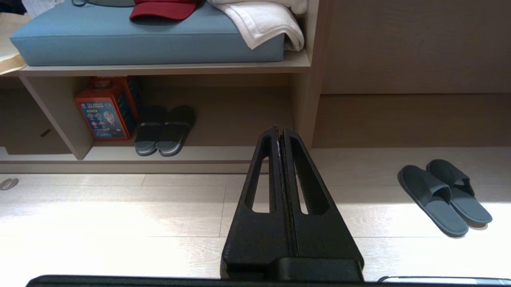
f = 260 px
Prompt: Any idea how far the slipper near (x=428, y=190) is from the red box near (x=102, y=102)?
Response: 1138 mm

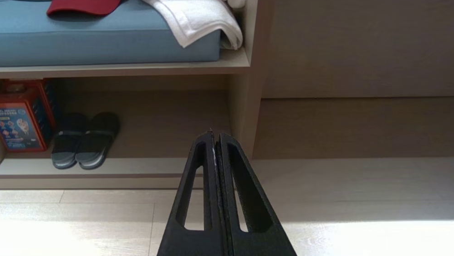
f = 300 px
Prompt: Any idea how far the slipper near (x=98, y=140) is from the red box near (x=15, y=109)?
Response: 264 mm

